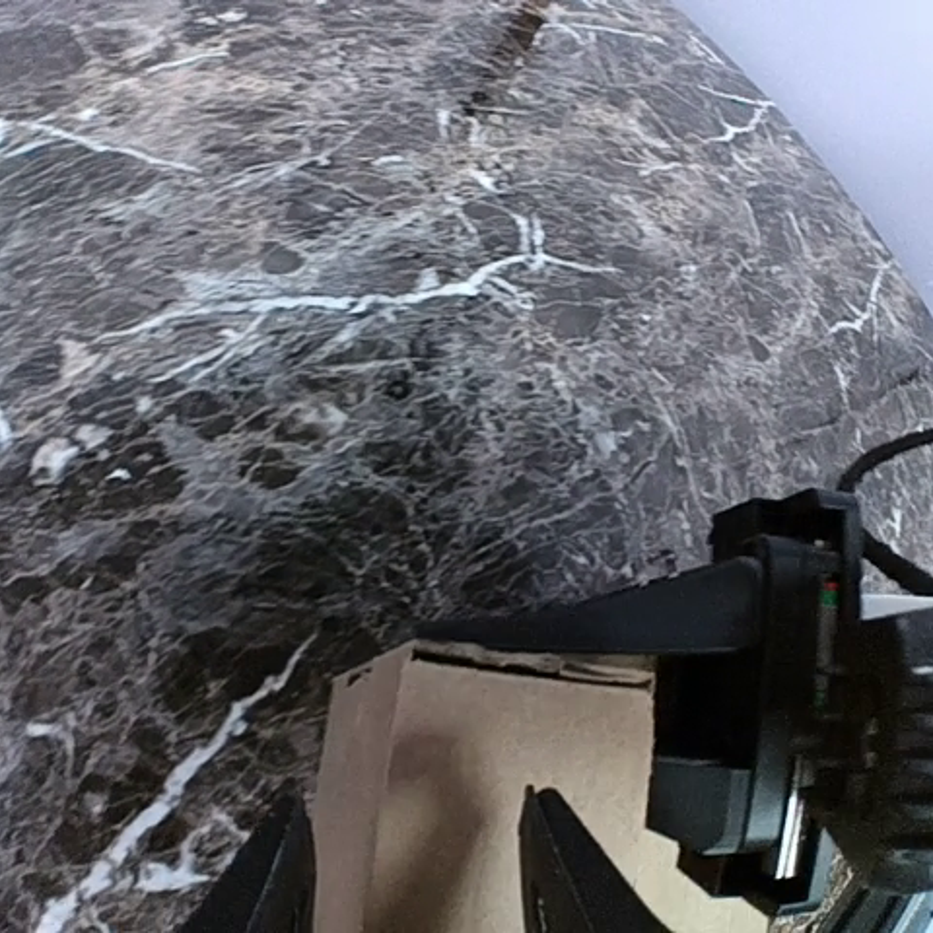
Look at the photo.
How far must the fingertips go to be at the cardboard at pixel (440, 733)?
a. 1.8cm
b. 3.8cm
a
